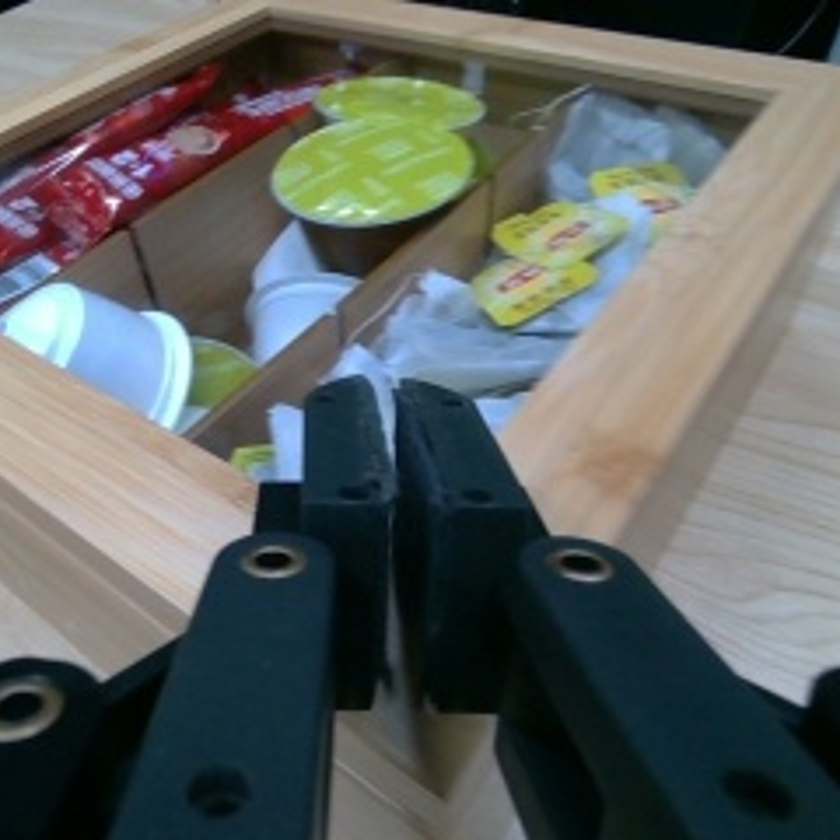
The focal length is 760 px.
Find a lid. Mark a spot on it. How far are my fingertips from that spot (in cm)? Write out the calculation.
Where the fingertips would meet: pixel (380, 464), depth ≈ 11.2 cm
Lid: pixel (365, 173), depth ≈ 19.1 cm
Forward = object depth − fingertip depth = 19.1 − 11.2 = 7.9 cm
Right of the fingertips ≈ 0.2 cm
Down from the fingertips ≈ -6.8 cm
Total distance = √(forward² + right² + down²) = √(7.9² + 0.2² + (-6.8)²) = 10.4 cm
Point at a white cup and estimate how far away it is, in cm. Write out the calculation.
Position in the image: (124, 348)
Edges: (31, 294), (186, 383)
Size in pixels = √((186 − 31)² + (383 − 294)²) = 179 px
Actual size ≈ 4.1 cm
Distance = focal length × actual size / size in pixels = 760 × 4.1 / 179 = 17.4 cm
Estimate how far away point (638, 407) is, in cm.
12.0
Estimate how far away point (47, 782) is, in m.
0.050
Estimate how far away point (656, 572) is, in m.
0.202
